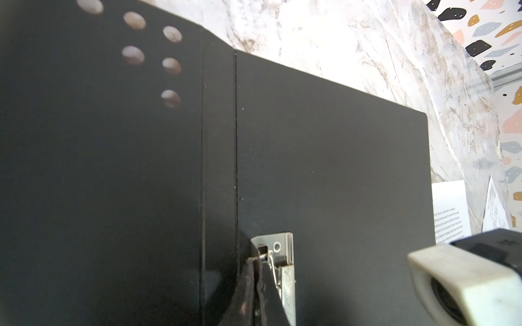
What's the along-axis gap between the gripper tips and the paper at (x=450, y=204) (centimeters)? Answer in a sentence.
The paper at (x=450, y=204) is 13.9 cm ahead.

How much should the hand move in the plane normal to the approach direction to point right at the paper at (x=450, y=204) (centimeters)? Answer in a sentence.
You'd move 26.7 cm right and 6.1 cm down.

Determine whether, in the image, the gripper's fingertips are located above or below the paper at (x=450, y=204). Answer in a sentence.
The gripper's fingertips appear below the paper at (x=450, y=204) in the image.

